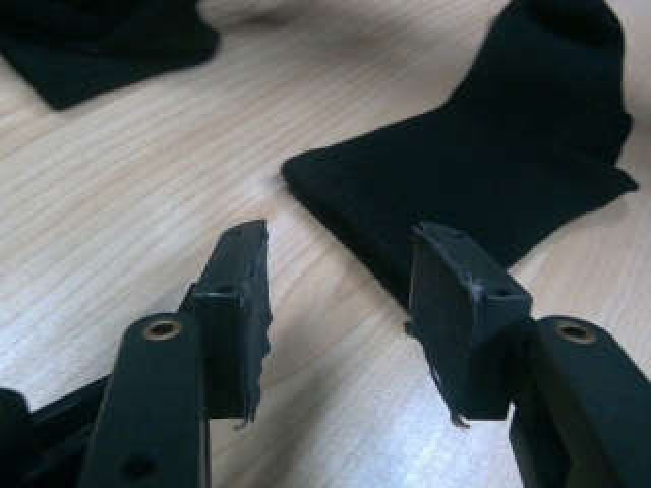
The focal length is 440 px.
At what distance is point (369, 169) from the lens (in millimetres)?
164

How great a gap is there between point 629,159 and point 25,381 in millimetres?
269

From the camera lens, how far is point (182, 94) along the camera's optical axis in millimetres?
170

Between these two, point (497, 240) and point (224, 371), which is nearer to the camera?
point (224, 371)

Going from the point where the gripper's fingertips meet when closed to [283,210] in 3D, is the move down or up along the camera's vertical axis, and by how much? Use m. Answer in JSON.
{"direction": "up", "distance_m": 0.019}

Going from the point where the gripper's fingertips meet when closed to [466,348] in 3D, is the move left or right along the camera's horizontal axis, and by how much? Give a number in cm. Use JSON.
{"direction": "right", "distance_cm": 2.1}

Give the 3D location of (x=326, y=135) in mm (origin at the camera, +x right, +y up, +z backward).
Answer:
(0, 44, -179)

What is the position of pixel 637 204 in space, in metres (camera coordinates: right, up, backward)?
(0.143, 0.018, -0.210)

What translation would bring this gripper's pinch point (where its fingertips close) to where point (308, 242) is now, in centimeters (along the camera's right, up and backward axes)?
(-0.9, 0.8, -3.3)

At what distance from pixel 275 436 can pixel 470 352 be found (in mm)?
59

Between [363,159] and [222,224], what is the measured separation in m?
0.06

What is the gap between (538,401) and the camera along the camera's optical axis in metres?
0.07

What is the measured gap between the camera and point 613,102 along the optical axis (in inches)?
9.76

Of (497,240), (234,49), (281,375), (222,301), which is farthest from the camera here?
(234,49)

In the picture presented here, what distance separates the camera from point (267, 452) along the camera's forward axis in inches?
4.27

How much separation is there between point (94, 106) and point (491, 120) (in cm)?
16.9

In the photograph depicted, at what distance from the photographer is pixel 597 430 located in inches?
2.05

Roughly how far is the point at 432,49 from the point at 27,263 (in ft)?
0.70

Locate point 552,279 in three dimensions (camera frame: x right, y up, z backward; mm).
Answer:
(84, -13, -168)

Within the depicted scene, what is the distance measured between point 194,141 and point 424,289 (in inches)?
4.11

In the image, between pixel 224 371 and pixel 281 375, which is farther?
pixel 281 375

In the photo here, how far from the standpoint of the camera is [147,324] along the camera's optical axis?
70 millimetres

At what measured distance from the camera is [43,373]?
104 millimetres

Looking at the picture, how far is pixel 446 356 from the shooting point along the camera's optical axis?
8.5cm

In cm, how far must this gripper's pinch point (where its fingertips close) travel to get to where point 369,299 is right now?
3.1

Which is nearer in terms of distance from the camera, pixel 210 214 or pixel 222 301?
pixel 222 301

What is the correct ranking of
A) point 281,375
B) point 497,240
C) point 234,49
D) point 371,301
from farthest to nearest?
1. point 234,49
2. point 497,240
3. point 371,301
4. point 281,375
